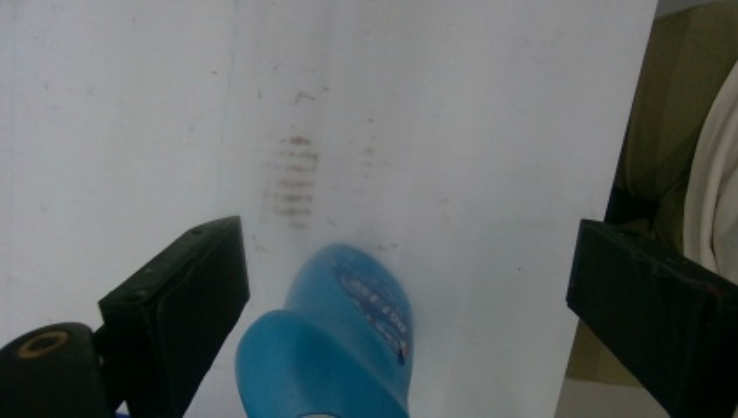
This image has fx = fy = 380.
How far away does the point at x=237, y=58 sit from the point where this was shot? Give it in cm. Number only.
29.0

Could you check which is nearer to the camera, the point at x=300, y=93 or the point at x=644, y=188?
point at x=300, y=93

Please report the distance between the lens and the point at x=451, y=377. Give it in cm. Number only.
30.8

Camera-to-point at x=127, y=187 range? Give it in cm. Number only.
30.9

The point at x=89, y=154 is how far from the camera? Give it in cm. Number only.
30.8

